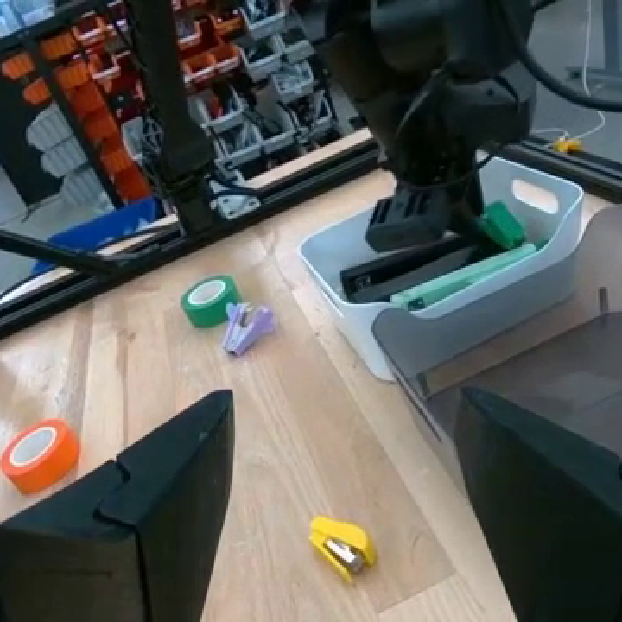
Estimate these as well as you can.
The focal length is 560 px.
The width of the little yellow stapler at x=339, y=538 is 2.5 cm.
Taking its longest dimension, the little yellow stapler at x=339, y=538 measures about 3.9 cm.
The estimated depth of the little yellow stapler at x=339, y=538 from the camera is 31.4 cm.
